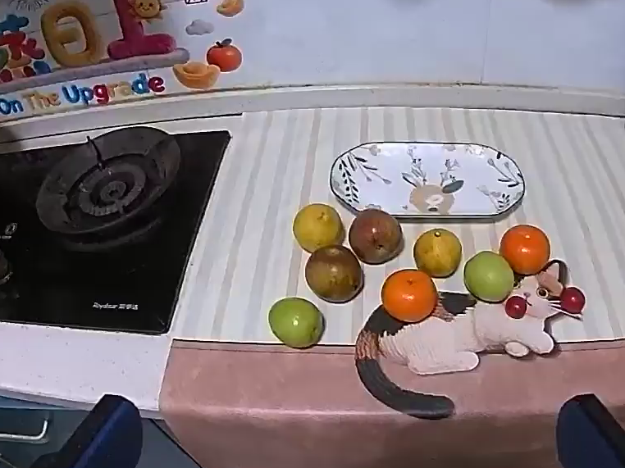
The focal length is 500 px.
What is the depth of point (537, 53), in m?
0.786
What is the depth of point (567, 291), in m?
0.576
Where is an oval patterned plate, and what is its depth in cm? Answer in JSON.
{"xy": [427, 179], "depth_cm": 73.5}
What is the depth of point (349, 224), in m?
0.692
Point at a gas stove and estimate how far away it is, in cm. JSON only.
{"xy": [50, 227], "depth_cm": 65.1}
